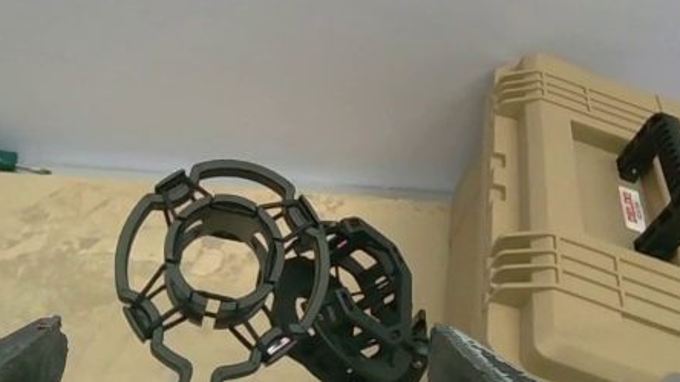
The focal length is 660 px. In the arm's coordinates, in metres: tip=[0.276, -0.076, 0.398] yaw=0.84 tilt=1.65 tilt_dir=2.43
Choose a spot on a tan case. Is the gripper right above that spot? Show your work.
Tan case: at (608, 316)
Going straight down, the gripper lands: below the image
Gap right in the image ≈ 0.274 m
Gap up in the image ≈ 0.189 m
Image right, in the arm's axes = (cos(yaw), sin(yaw)) = (cos(0.84), sin(0.84)) = (0.667, 0.745)
Image up, in the arm's axes = (-sin(yaw), cos(yaw)) = (-0.745, 0.667)
Move = gap right × image right + gap up × image up = 0.274 × (0.667, 0.745) + 0.189 × (-0.745, 0.667) = (0.042, 0.330) m
New position = tip + move = (0.276, -0.076) + (0.042, 0.330) = (0.318, 0.254) m
Length of the move = √(0.042² + 0.330²) = 0.333 m
Lined up (within 0.02 m)? 0.333 ≥ 0.02, so no
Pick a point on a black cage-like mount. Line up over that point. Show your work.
Black cage-like mount: at (274, 227)
Going straight down, the gripper lands: below the image
Gap right in the image ≈ 0.021 m
Gap up in the image ≈ 0.117 m
Image right, in the arm's axes = (cos(yaw), sin(yaw)) = (cos(0.84), sin(0.84)) = (0.667, 0.745)
Image up, in the arm's axes = (-sin(yaw), cos(yaw)) = (-0.745, 0.667)
Move = gap right × image right + gap up × image up = 0.021 × (0.667, 0.745) + 0.117 × (-0.745, 0.667) = (-0.073, 0.094) m
New position = tip + move = (0.276, -0.076) + (-0.073, 0.094) = (0.203, 0.018) m
Length of the move = √((-0.073)² + 0.094²) = 0.119 m
Lined up before the move (within 0.02 m)? 0.119 ≥ 0.02, so no
